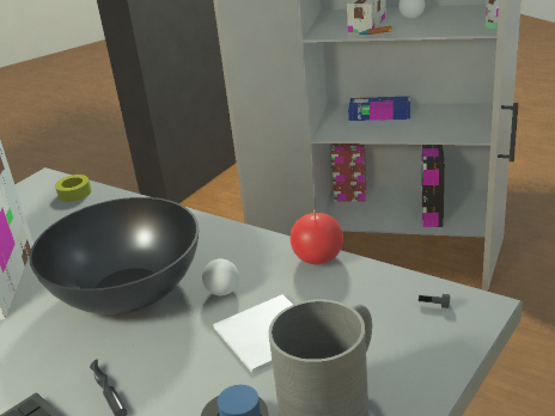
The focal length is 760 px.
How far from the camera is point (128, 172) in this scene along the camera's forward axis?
267.0cm

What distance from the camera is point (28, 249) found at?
0.997 meters

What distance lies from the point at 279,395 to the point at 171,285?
21.8 cm

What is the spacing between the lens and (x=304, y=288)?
87.8cm

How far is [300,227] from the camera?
0.893 meters

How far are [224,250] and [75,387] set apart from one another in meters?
0.274

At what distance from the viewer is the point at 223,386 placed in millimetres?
750

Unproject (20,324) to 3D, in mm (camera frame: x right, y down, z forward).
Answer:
(-299, 136, 871)

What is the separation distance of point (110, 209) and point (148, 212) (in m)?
0.049

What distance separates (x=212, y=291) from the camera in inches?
34.02

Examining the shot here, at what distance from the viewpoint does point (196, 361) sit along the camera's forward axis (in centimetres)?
78.6

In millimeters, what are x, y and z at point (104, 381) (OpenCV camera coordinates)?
(-174, 175, 754)

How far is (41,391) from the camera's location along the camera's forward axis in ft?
2.522

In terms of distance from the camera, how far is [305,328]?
0.709 meters

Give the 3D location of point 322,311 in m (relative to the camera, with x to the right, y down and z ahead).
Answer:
(0.042, 0.096, 0.700)
